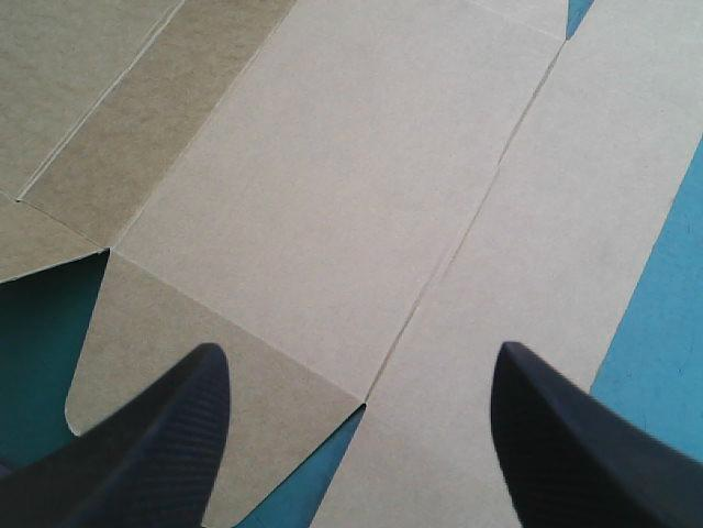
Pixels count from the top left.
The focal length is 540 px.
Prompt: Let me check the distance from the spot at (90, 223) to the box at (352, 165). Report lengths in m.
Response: 0.175 meters

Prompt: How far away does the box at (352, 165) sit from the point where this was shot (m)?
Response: 0.355 meters

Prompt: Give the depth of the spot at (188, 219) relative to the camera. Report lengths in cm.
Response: 35.2 centimeters

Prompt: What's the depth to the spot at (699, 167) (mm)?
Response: 333 millimeters

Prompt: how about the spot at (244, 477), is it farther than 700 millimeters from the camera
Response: Nope

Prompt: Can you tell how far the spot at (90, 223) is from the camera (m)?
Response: 0.358 meters

